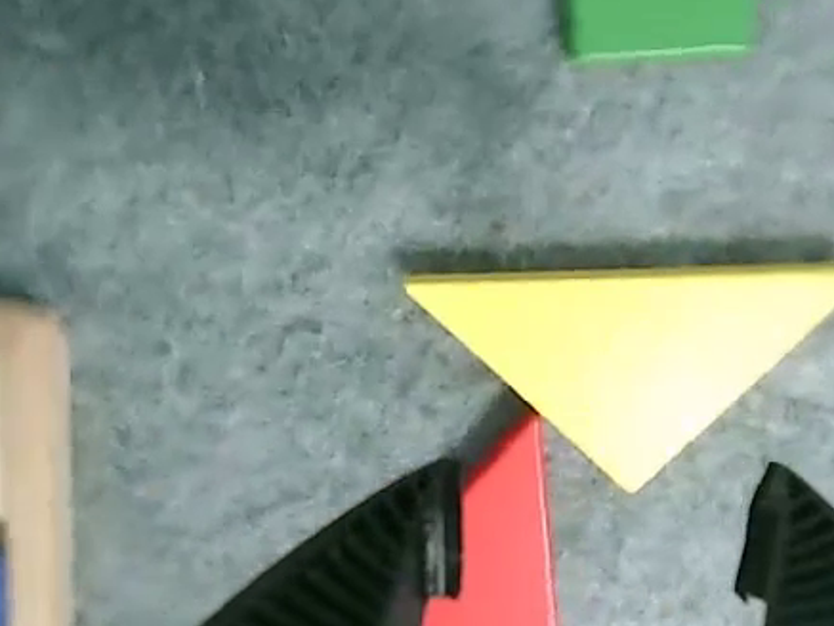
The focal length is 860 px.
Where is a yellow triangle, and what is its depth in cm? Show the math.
Location: (632, 361)
Edge pixels: (634, 271), (640, 486)
Span in the image = sqrt((640 - 634)**2 + (486 - 271)**2) = 215 px
True span ~ 4.9 cm
Depth = focal length * true span / span in the image = 860 * 4.9 / 215 = 19.6 cm
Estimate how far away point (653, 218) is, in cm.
18.5
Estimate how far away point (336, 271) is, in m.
0.186
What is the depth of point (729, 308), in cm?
18.1
